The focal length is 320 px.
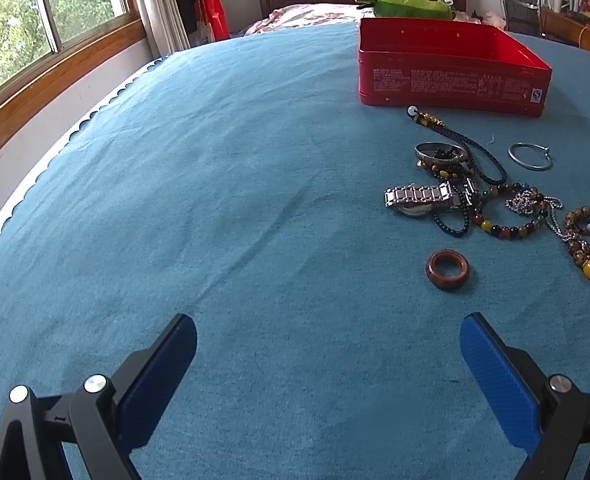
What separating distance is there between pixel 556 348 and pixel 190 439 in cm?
22.3

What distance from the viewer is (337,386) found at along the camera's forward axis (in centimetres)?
15.9

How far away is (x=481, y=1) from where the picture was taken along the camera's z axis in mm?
1916

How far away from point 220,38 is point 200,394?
2.49m

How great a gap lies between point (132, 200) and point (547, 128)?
477mm

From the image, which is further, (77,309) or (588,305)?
(77,309)

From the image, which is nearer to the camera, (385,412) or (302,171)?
(385,412)

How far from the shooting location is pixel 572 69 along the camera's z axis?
40.8 centimetres

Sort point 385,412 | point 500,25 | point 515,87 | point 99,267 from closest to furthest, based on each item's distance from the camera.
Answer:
point 385,412 < point 99,267 < point 515,87 < point 500,25

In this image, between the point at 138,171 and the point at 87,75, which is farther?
the point at 87,75

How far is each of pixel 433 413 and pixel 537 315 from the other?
9.3cm

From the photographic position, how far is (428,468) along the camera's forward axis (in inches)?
4.67

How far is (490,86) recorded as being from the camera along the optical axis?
11.44 inches

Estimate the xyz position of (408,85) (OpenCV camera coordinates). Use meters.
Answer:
(0.126, -0.177, 0.319)

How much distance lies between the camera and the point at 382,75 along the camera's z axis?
31.8 centimetres

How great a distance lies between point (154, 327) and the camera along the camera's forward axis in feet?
0.65

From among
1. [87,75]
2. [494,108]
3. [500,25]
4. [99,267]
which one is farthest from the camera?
[500,25]

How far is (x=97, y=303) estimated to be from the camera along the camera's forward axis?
8.72 inches

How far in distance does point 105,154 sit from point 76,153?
97 mm

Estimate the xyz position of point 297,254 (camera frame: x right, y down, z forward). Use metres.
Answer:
(0.002, 0.010, 0.222)

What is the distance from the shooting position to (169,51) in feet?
5.43

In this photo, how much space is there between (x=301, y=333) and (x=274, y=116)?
0.27 meters

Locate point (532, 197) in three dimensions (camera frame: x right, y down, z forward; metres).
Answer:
(0.193, -0.034, 0.208)
